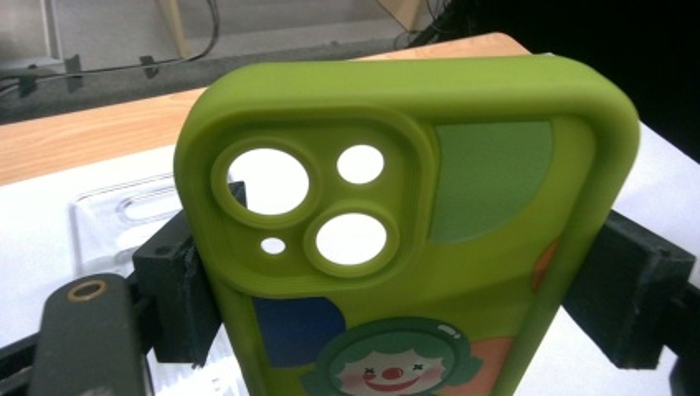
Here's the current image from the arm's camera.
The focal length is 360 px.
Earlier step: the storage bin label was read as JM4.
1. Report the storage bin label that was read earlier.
The storage bin label was JM4.
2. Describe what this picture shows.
A green phone case with a cartoon clown face is held between two black gripper jaws above a white surface, with a clear plastic item lying behind it.
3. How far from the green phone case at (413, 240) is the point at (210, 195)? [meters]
0.04
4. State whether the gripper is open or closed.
Closed on an object
